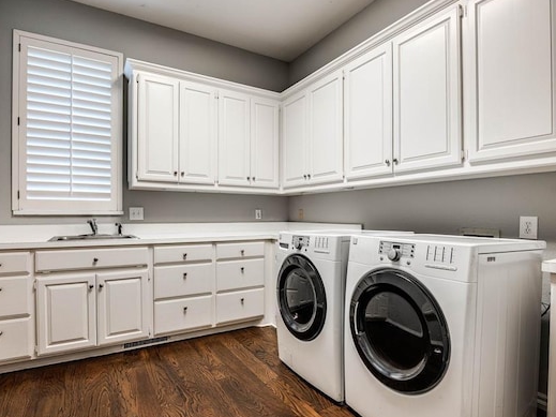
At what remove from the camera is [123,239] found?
245 centimetres

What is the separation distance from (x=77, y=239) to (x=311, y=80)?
7.50ft

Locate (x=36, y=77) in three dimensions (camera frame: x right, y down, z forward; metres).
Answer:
(-1.87, -1.01, 2.63)

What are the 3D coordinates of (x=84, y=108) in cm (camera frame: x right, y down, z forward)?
(-159, -81, 277)

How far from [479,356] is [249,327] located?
2.13m

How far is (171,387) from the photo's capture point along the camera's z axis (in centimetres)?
196

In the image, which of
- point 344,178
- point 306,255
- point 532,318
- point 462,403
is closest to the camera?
point 462,403

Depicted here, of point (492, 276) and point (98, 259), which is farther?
point (98, 259)

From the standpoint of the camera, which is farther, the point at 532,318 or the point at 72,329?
the point at 72,329

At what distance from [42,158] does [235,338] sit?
2.10 metres

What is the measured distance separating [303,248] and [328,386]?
79 cm

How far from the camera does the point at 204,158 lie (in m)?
3.00

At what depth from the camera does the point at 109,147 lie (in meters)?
2.87

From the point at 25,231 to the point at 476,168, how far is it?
121 inches

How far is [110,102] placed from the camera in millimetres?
2892

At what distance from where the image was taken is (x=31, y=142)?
259 cm

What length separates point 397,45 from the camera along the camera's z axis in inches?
84.0

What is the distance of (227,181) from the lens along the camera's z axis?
312cm

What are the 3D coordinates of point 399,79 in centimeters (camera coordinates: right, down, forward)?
(77, -81, 213)

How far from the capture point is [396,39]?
84.4 inches

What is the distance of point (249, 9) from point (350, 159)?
1594 mm

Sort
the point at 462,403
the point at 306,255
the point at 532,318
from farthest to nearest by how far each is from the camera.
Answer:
the point at 306,255, the point at 532,318, the point at 462,403
